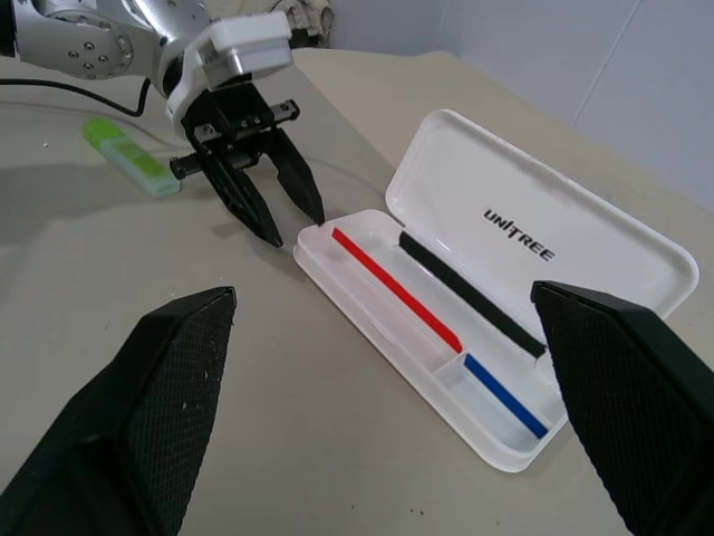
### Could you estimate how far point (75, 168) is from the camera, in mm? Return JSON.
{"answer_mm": 369}

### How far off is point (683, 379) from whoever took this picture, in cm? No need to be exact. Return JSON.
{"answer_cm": 6}

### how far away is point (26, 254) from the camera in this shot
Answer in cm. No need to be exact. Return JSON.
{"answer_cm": 28}

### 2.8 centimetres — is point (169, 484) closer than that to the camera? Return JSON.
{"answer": false}

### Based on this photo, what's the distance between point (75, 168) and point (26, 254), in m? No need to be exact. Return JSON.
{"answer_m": 0.12}

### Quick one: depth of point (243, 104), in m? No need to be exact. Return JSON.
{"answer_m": 0.30}

